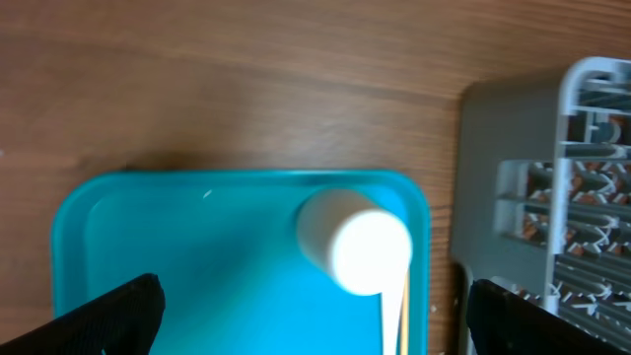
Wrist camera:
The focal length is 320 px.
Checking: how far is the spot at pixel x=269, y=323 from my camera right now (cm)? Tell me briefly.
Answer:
The spot at pixel x=269, y=323 lies at roughly 28.2 centimeters from the camera.
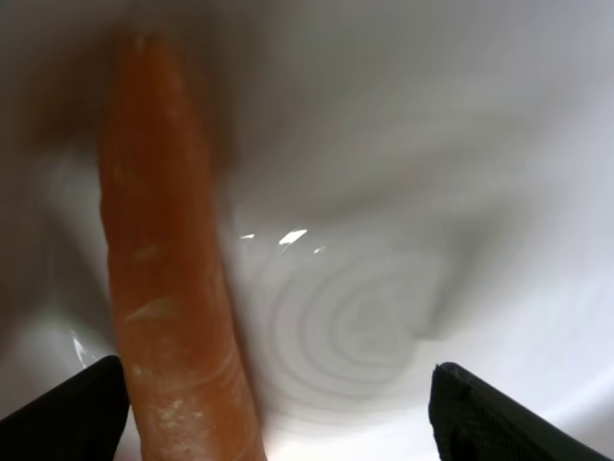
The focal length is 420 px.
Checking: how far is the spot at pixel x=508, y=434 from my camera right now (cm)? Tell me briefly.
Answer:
The spot at pixel x=508, y=434 lies at roughly 6.7 centimeters from the camera.
